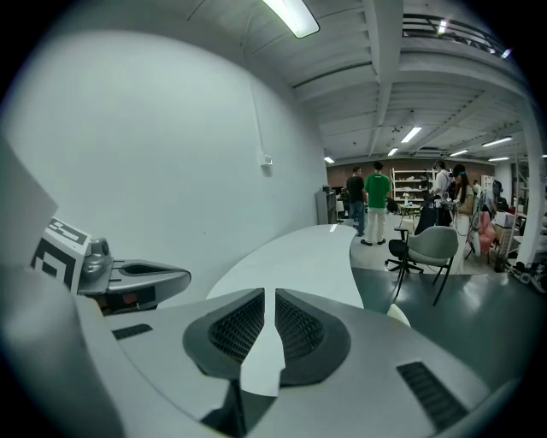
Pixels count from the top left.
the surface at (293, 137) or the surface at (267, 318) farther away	surface at (293, 137)
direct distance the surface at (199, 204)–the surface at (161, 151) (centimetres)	27.3
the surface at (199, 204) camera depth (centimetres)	53.4
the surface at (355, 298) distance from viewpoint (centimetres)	33.9
